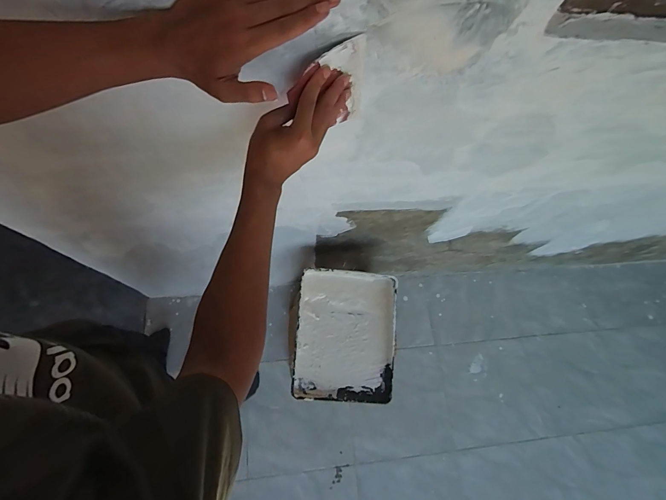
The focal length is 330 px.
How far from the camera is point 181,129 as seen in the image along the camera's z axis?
0.486m

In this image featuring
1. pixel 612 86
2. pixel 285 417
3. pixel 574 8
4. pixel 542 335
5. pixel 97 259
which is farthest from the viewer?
pixel 542 335

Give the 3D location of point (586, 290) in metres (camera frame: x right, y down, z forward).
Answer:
(1.152, 0.183, 1.505)

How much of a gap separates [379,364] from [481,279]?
0.815 m

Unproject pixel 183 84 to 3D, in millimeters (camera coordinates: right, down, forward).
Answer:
(-191, -211, 423)

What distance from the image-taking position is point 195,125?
18.90 inches

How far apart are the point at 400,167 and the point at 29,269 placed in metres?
1.585

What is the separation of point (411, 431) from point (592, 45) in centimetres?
128.0

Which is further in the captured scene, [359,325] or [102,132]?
[359,325]

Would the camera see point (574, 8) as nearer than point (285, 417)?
Yes

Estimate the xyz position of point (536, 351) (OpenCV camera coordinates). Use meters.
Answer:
(0.851, 0.423, 1.384)

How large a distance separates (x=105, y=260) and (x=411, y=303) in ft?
3.720

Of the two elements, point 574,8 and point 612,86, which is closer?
point 574,8

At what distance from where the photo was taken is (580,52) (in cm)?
41.0

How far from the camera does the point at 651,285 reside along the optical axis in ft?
5.041

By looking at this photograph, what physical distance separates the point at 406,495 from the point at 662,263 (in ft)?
5.162

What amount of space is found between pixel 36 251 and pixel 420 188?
5.233 feet

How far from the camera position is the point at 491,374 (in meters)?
1.356

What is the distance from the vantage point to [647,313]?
1.480m

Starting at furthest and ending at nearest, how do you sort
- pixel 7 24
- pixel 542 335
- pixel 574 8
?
pixel 542 335, pixel 574 8, pixel 7 24

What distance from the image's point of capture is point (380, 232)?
95.5cm

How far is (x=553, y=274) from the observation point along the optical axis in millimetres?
1523

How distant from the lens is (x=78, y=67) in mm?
302
